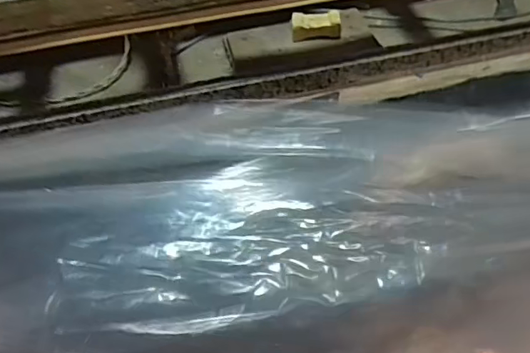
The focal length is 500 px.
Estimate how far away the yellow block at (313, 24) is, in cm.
50.4
